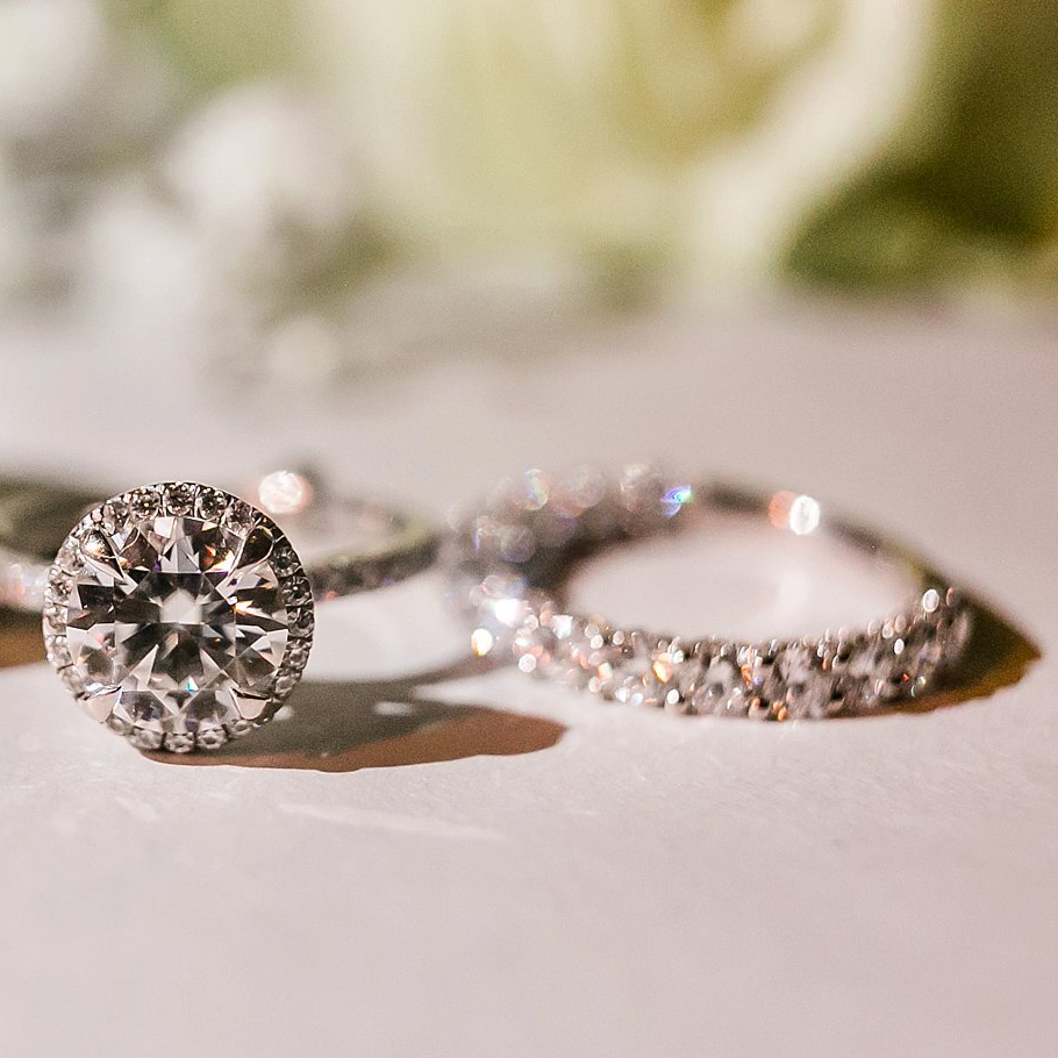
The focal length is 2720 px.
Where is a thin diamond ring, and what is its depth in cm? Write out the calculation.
Position in the image: (681, 664)
Edges: (456, 556), (958, 656)
Apparent span = √((958 − 456)² + (656 − 556)²) = 512 px
Physical span ≈ 2.0 cm
Distance = focal length × physical span / apparent span = 2720 × 2.0 / 512 = 10.6 cm
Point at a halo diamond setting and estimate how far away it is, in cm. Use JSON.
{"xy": [177, 616], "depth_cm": 9.8}
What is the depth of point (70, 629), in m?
0.098
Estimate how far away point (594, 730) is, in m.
0.102
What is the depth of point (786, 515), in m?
0.121
